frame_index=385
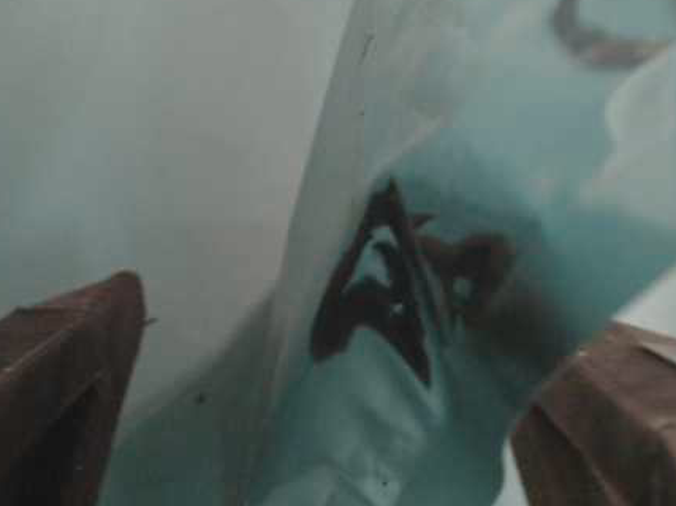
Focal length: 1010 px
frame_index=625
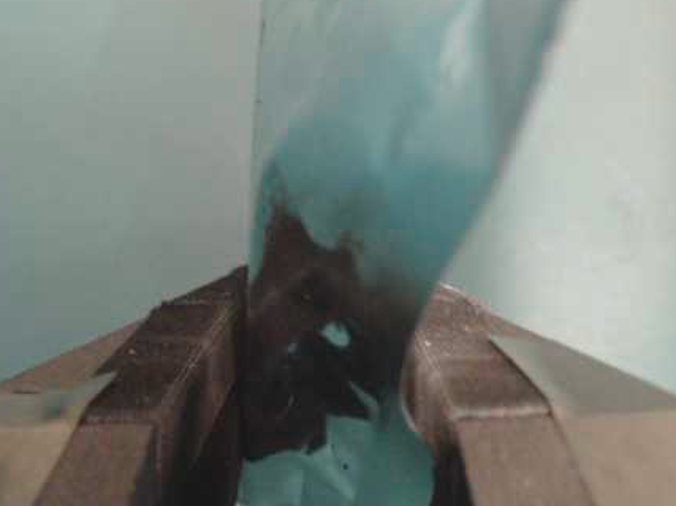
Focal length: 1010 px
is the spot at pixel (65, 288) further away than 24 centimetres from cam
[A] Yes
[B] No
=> [B] No
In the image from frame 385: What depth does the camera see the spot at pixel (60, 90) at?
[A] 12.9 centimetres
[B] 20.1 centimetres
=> [B] 20.1 centimetres
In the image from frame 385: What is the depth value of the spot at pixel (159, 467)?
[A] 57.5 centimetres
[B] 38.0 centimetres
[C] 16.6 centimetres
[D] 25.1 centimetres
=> [C] 16.6 centimetres
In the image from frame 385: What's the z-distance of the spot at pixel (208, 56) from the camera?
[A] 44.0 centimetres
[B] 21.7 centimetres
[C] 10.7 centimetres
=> [B] 21.7 centimetres
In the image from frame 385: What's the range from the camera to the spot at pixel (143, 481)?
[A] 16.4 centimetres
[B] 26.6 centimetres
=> [A] 16.4 centimetres
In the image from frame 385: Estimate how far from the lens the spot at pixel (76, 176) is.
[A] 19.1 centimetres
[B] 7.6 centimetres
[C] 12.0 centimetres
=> [A] 19.1 centimetres
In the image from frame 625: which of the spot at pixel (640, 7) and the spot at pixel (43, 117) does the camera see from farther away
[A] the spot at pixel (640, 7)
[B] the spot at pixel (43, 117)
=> [A] the spot at pixel (640, 7)
